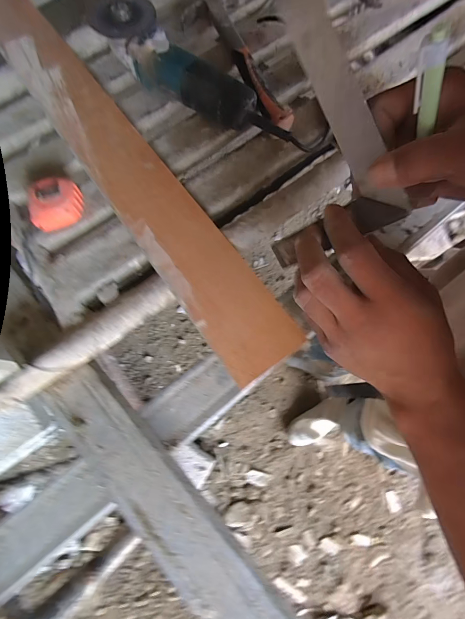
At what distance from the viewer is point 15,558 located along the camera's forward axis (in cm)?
37.3

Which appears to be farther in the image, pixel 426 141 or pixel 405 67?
pixel 405 67

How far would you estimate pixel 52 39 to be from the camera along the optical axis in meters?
0.522

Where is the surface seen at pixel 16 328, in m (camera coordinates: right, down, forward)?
(-0.303, 0.026, 0.431)

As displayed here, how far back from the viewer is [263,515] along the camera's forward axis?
1.154 meters

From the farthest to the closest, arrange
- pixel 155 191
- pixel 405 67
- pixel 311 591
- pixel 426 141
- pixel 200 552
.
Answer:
pixel 311 591, pixel 405 67, pixel 155 191, pixel 200 552, pixel 426 141

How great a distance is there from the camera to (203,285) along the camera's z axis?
1.262 ft

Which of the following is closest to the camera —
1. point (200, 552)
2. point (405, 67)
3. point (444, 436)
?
point (444, 436)

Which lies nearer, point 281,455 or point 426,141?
point 426,141

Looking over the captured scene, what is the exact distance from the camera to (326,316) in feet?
0.760

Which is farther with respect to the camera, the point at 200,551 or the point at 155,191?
the point at 155,191

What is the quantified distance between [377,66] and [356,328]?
1.783 feet

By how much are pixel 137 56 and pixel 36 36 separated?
0.776 feet

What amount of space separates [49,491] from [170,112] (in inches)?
23.02

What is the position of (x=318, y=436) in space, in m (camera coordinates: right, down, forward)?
(0.332, 0.495, 1.190)

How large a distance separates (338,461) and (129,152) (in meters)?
1.252

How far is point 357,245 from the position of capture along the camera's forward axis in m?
0.206

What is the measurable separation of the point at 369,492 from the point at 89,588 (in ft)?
3.454

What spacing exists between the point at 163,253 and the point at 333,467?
1.161 meters

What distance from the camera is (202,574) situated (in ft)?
1.096

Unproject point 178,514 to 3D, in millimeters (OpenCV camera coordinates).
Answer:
(-63, 236, 352)

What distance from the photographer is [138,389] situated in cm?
125.0

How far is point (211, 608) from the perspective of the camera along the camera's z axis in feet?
1.071
